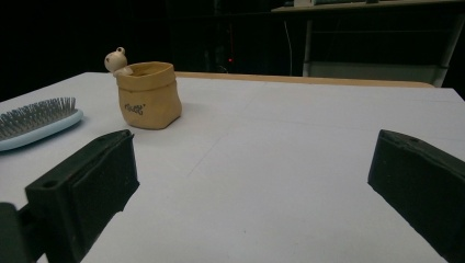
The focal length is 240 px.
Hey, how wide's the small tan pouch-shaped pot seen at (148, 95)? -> 8.0cm
